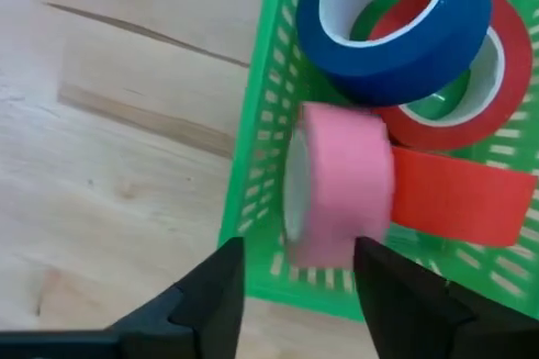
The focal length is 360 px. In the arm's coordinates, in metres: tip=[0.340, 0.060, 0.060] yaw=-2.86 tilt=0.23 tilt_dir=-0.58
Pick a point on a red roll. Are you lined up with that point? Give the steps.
Red roll: at (462, 198)
Where the gripper would land: (316, 208)
Error right in the image ≈ 0.046 m
Error up in the image ≈ 0.018 m
Image right, in the arm's axes = (cos(yaw), sin(yaw)) = (cos(-2.86), sin(-2.86)) = (-0.961, -0.278)
Image up, in the arm's axes = (-sin(yaw), cos(yaw)) = (0.278, -0.961)
Move = error right · image right + error up · image up = 0.046 · (-0.961, -0.278) + 0.018 · (0.278, -0.961) = (-0.039, -0.030) m
Target = tip + move = (0.340, 0.060) + (-0.039, -0.030) = (0.301, 0.030) m
Length of the move = √((-0.039)² + (-0.030)²) = 0.049 m
Lined up (within 0.02 m)? 0.049 ≥ 0.02, so no
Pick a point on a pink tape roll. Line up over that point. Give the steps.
Pink tape roll: at (336, 198)
Where the gripper would land: (316, 208)
Error right in the image ≈ 0.008 m
Error up in the image ≈ 0.017 m
Image right, in the arm's axes = (cos(yaw), sin(yaw)) = (cos(-2.86), sin(-2.86)) = (-0.961, -0.278)
Image up, in the arm's axes = (-sin(yaw), cos(yaw)) = (0.278, -0.961)
Move = error right · image right + error up · image up = 0.008 · (-0.961, -0.278) + 0.017 · (0.278, -0.961) = (-0.003, -0.019) m
Target = tip + move = (0.340, 0.060) + (-0.003, -0.019) = (0.337, 0.041) m
Length of the move = √((-0.003)² + (-0.019)²) = 0.019 m
Lined up to begin with (within 0.02 m)? 0.019 < 0.02, so yes
